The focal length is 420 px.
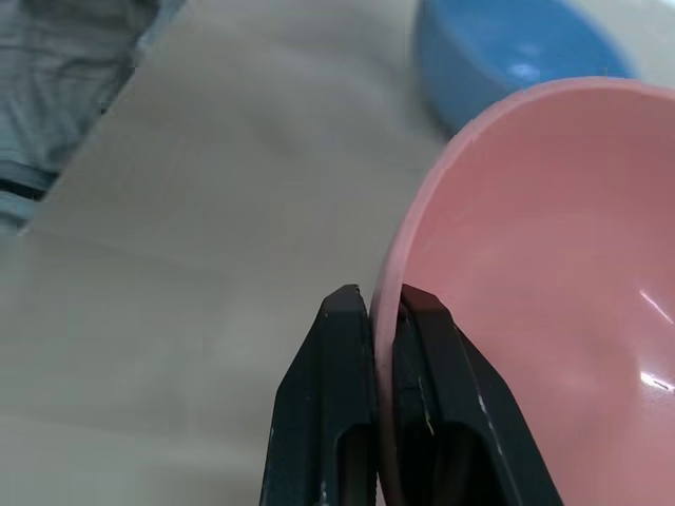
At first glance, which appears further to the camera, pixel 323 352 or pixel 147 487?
pixel 147 487

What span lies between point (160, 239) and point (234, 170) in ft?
0.152

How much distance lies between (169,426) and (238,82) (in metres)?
0.163

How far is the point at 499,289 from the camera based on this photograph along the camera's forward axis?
4.90 inches

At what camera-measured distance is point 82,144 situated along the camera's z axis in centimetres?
17.0

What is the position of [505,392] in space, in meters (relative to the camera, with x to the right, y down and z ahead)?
(0.026, 0.021, 0.063)

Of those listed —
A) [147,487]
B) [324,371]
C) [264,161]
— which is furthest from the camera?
[264,161]

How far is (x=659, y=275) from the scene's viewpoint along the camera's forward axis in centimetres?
13.6

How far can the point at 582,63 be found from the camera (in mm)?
238

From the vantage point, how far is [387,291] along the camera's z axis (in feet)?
0.238

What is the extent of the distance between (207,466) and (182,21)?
8.58 inches

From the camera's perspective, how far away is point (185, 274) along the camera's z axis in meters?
0.153

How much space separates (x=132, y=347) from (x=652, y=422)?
17.0cm

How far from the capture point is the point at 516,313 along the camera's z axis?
12.7 centimetres

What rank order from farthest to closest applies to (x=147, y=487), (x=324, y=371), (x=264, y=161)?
(x=264, y=161)
(x=147, y=487)
(x=324, y=371)

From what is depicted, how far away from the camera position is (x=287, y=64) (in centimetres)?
22.7

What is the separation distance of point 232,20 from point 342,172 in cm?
11.6

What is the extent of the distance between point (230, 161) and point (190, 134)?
2.3 cm

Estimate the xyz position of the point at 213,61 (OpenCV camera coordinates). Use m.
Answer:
(-0.061, -0.099, 0.214)

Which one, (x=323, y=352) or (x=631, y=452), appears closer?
(x=323, y=352)

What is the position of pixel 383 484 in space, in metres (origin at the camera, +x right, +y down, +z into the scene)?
(0.008, 0.036, 0.064)

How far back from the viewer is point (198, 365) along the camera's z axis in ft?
0.453
